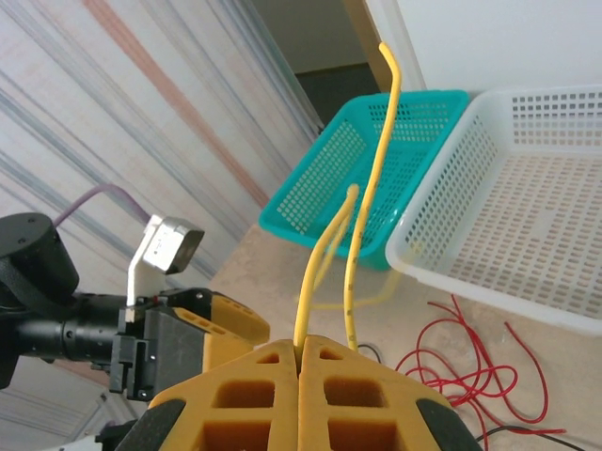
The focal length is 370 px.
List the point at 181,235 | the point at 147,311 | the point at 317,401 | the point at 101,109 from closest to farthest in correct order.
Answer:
1. the point at 317,401
2. the point at 147,311
3. the point at 181,235
4. the point at 101,109

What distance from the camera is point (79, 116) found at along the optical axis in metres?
0.648

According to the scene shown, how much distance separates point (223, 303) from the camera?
13.47 inches

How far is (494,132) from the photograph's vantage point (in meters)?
0.588

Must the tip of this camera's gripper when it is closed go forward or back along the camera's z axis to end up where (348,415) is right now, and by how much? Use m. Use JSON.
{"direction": "back", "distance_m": 0.034}

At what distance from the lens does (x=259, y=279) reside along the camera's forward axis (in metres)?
0.734

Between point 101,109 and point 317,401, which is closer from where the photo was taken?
point 317,401

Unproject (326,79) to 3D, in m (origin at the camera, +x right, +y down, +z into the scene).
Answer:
(0.216, -1.105, 2.836)

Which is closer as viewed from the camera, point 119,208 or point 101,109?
point 101,109

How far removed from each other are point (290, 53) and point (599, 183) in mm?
2860

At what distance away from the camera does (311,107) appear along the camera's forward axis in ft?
3.179

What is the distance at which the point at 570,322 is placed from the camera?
0.326 metres

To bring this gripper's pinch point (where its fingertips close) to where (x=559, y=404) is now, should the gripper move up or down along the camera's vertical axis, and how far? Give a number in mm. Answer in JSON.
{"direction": "down", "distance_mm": 153}

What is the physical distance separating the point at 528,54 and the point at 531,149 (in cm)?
17.9

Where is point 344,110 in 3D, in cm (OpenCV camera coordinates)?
(9.4, -23.2, 76.0)

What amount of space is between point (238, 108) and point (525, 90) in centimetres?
57.6

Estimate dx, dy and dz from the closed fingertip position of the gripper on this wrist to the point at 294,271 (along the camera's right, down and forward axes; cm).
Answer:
(-0.8, 5.6, 60.3)

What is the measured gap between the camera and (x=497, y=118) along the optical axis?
1.906 feet

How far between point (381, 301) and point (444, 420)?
1.710ft

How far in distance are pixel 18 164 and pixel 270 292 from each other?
1.554 feet

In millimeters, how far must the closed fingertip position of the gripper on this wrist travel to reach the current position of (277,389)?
27

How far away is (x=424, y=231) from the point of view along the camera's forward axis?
512mm

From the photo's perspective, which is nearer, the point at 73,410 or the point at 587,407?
the point at 587,407

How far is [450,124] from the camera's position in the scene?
0.570m

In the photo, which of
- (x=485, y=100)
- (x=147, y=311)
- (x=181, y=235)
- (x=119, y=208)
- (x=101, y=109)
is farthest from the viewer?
(x=119, y=208)

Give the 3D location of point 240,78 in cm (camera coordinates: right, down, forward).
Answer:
(-13.4, -33.3, 84.9)

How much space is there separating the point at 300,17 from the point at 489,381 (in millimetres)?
2770
